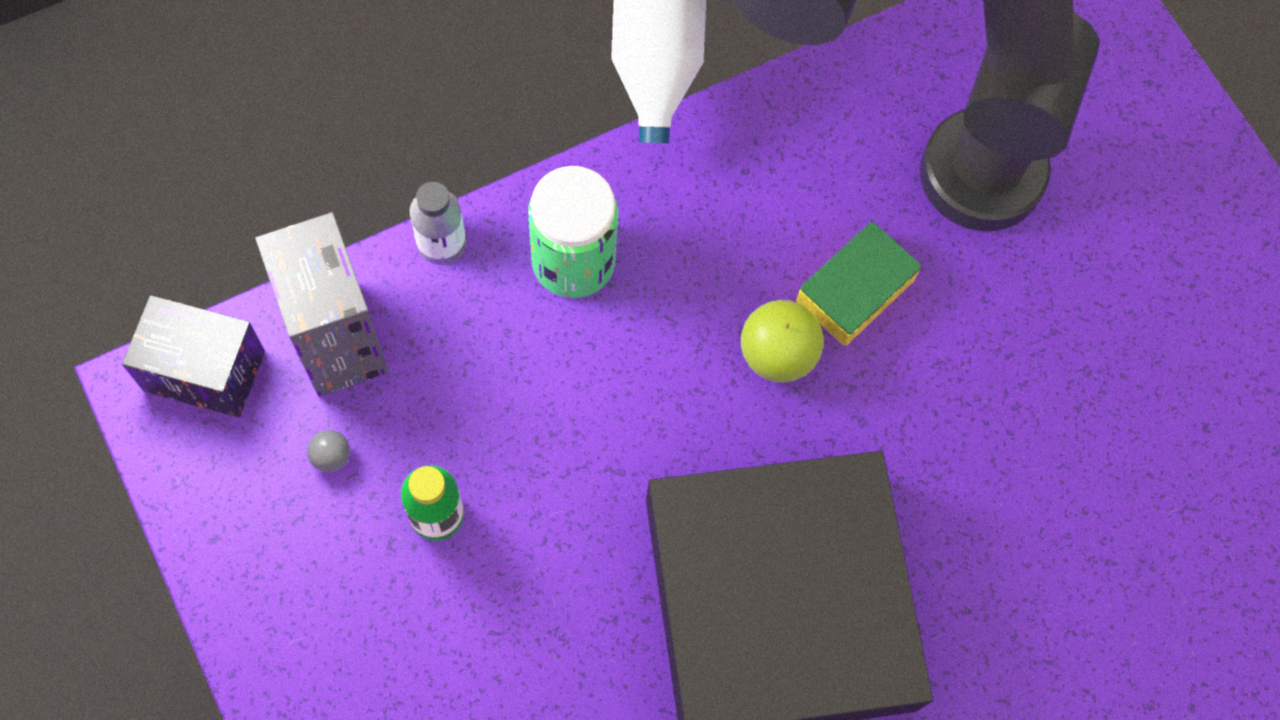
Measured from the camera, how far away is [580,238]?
141.0cm

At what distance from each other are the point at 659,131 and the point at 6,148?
1402 mm

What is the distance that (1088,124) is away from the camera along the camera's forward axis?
5.321 feet

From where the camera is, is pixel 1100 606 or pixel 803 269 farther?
pixel 803 269

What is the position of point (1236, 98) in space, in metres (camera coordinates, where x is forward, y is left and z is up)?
(2.585, -0.983, 0.431)

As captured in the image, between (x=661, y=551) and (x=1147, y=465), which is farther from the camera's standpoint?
(x=1147, y=465)

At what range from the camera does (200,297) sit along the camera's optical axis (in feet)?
7.857

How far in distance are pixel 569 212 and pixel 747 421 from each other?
0.266 metres

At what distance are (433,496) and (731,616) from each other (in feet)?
0.911

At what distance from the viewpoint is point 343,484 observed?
1461mm

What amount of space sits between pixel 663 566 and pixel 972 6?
711 mm

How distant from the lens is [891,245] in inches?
60.08

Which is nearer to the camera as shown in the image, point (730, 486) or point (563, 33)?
point (730, 486)

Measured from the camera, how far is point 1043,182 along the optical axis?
5.110ft

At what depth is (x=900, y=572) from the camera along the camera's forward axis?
4.519 ft

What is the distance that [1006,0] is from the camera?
126.9 centimetres

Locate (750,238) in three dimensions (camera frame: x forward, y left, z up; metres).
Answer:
(1.563, -0.110, 0.121)
